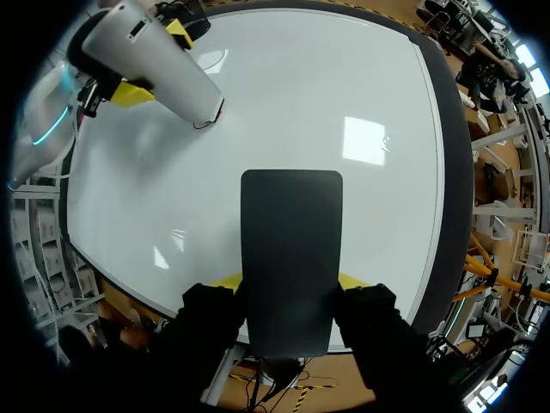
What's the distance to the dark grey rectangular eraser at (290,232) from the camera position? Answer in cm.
8.6cm.
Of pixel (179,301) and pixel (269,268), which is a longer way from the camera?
Pixel (179,301).
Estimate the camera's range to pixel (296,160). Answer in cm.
19.7cm.
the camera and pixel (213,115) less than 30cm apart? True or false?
True.
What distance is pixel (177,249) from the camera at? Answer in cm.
20.8cm.
